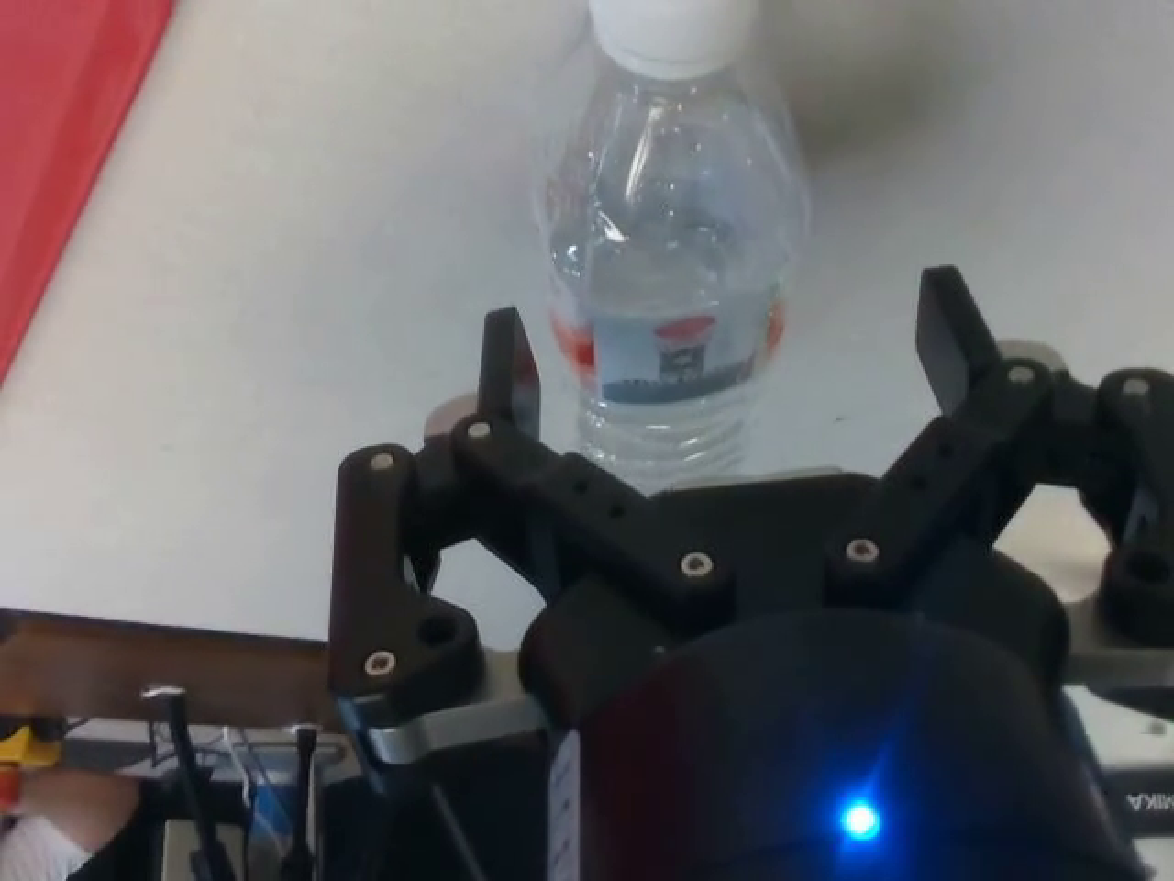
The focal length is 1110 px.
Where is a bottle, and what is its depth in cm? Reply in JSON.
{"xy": [674, 239], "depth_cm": 23.6}
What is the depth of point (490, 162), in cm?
29.9
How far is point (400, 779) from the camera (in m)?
0.145
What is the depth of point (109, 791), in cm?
174.5
